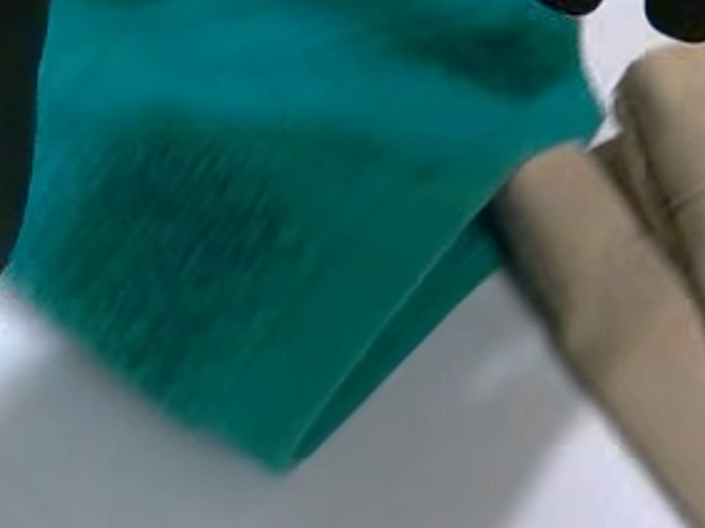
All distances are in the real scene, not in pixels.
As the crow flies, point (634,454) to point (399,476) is 3 in.
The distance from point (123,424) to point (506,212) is 4 in.
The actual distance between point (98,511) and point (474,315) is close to 4 in.
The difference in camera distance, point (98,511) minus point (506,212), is -3 in.
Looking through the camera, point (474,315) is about 9 in away.
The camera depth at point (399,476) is 8 in.
